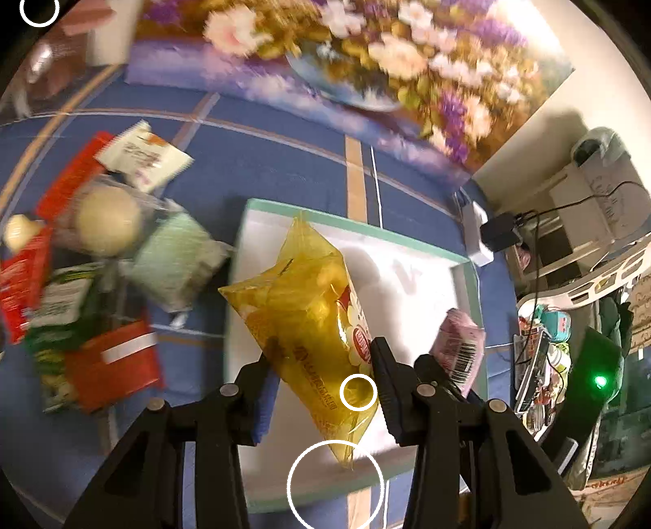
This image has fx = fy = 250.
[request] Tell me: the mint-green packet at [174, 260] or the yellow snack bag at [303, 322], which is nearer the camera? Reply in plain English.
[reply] From the camera's viewpoint, the closer of the mint-green packet at [174, 260] and the yellow snack bag at [303, 322] is the yellow snack bag.
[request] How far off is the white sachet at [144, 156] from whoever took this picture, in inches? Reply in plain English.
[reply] The distance between the lens and the white sachet at [144, 156] is 6.3 inches.
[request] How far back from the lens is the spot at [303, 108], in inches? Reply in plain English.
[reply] The spot at [303, 108] has a depth from the camera of 11.0 inches.
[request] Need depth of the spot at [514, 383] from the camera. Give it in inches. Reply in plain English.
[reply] The estimated depth of the spot at [514, 383] from the camera is 13.2 inches.
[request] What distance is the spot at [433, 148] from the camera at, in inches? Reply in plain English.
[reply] The image puts the spot at [433, 148] at a depth of 13.0 inches.
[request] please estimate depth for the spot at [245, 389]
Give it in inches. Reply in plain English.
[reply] The distance from the camera to the spot at [245, 389] is 3.1 inches.
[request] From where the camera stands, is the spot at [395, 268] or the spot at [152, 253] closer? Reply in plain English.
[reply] Looking at the spot at [395, 268] and the spot at [152, 253], what sits nearer the lens is the spot at [152, 253].
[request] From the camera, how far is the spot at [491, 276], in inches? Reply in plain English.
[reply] The image puts the spot at [491, 276] at a depth of 15.3 inches.
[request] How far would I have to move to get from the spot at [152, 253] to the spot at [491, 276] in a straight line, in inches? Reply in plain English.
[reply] Straight-line distance, the spot at [152, 253] to the spot at [491, 276]: 19.4 inches.
